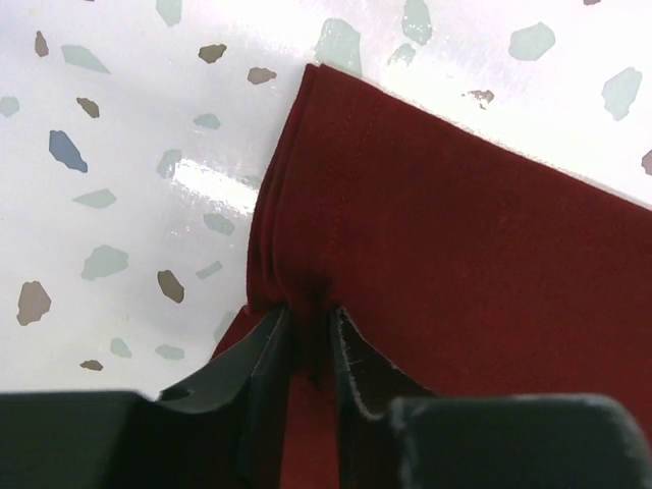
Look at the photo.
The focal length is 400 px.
> Give the horizontal offset in the image from the fingertips to the maroon cloth @ (496, 274).
Right: 6.7 cm
> find the forward offset of the maroon cloth @ (496, 274) from the fingertips along the tool axis
0.7 cm
